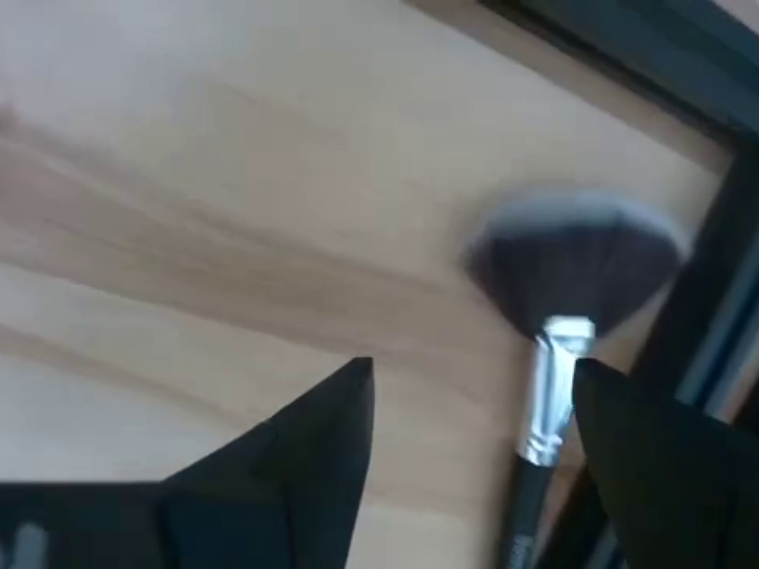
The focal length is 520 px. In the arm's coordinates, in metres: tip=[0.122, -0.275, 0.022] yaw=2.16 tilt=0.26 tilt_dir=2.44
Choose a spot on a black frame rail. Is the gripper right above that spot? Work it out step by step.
Black frame rail: at (740, 316)
Where the gripper would land: (430, 316)
Gap right in the picture ~ 0.092 m
Gap up in the picture ~ -0.003 m
Picture right, in the arm's axes = (cos(yaw), sin(yaw)) = (cos(2.16), sin(2.16)) = (-0.556, 0.831)
Picture up, in the arm's axes = (-sin(yaw), cos(yaw)) = (-0.831, -0.556)
Move = gap right * picture right + gap up * picture up = 0.092 * (-0.556, 0.831) + (-0.003) * (-0.831, -0.556) = (-0.049, 0.078) m
New position = tip + move = (0.122, -0.275) + (-0.049, 0.078) = (0.073, -0.197) m
Length of the move = sqrt((-0.049)**2 + 0.078**2) = 0.092 m
Lined up (within 0.02 m)? 0.092 >= 0.02, so no
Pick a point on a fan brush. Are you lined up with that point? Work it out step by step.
Fan brush: at (565, 331)
Where the gripper would land: (430, 316)
Gap right in the picture ~ 0.039 m
Gap up in the picture ~ -0.005 m
Picture right, in the arm's axes = (cos(yaw), sin(yaw)) = (cos(2.16), sin(2.16)) = (-0.556, 0.831)
Picture up, in the arm's axes = (-sin(yaw), cos(yaw)) = (-0.831, -0.556)
Move = gap right * picture right + gap up * picture up = 0.039 * (-0.556, 0.831) + (-0.005) * (-0.831, -0.556) = (-0.018, 0.035) m
New position = tip + move = (0.122, -0.275) + (-0.018, 0.035) = (0.104, -0.240) m
Length of the move = sqrt((-0.018)**2 + 0.035**2) = 0.039 m
Lined up (within 0.02 m)? 0.039 >= 0.02, so no
